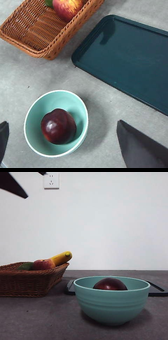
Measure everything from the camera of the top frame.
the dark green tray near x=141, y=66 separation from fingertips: 31.9 cm.
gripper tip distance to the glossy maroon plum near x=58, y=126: 19.4 cm.
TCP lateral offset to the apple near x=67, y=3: Right: 1.2 cm.
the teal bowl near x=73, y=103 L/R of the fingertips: Right.
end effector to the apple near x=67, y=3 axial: 38.8 cm.
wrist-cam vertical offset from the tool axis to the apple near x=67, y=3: Up: 7.5 cm.
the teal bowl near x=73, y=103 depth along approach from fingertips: 22.2 cm.
